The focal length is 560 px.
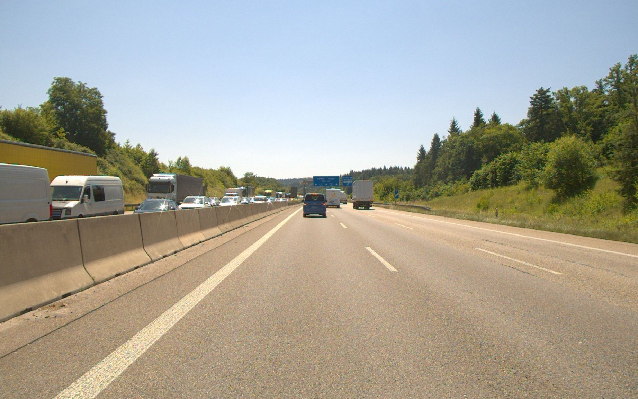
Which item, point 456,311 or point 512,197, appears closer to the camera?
point 456,311

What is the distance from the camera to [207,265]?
1258 centimetres

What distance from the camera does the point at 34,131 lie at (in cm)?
6900

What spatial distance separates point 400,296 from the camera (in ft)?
28.9

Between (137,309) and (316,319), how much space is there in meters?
2.45

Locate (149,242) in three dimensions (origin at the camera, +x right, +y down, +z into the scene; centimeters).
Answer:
(-415, 101, 1375)

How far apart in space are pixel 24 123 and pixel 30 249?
2619 inches

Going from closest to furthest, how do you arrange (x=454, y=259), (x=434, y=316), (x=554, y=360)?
(x=554, y=360) → (x=434, y=316) → (x=454, y=259)

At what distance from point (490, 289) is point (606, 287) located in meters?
2.17

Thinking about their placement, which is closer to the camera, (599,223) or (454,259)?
(454,259)

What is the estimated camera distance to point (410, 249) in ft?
55.3

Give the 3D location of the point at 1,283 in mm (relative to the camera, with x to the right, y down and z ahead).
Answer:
(-4077, 1028, 7232)

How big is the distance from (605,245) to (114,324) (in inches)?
664

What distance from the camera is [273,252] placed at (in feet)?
51.8

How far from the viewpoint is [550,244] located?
1921 centimetres

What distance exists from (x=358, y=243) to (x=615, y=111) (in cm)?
2036

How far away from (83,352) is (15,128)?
7060 centimetres

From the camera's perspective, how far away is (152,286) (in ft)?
31.6

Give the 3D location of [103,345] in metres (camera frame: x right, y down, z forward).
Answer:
(-2.20, 1.42, 5.75)

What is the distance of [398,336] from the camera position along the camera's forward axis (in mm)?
6176

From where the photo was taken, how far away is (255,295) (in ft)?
28.8

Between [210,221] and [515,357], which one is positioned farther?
[210,221]

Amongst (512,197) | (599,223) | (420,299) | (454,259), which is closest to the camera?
(420,299)
